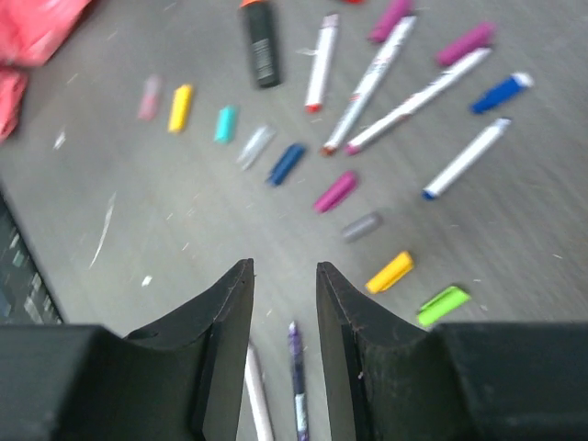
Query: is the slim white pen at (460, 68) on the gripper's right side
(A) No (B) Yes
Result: B
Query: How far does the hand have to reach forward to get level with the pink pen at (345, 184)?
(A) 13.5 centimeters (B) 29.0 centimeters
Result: A
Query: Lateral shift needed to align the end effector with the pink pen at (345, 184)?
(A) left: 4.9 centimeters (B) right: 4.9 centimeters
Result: B
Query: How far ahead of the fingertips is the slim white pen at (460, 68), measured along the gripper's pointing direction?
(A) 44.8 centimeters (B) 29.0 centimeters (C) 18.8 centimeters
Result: C
